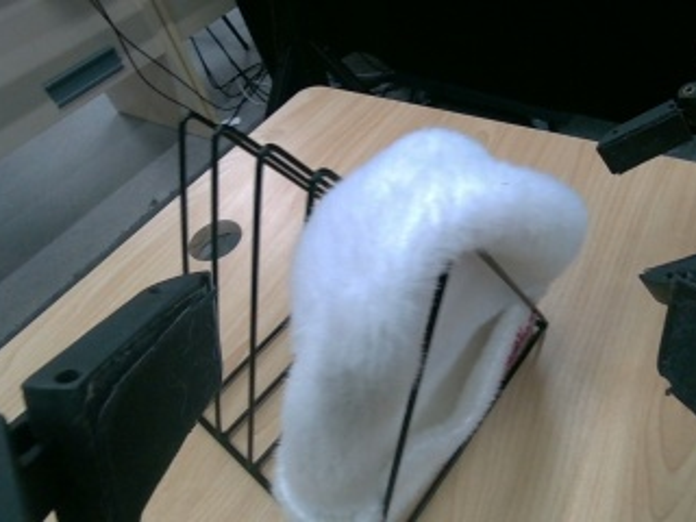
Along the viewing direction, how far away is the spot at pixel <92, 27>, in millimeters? Roughly 1263 millimeters.
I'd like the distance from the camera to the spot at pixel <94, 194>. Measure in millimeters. Depth: 1582 millimeters.
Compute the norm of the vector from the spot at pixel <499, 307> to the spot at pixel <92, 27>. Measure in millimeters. My estimate is 1406 millimeters.
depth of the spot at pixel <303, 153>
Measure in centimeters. The camera is 49.8 centimeters from the spot at pixel <303, 153>.
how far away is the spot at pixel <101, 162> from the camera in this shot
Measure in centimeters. Estimated at 170.1 centimeters.
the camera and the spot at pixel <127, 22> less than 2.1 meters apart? yes
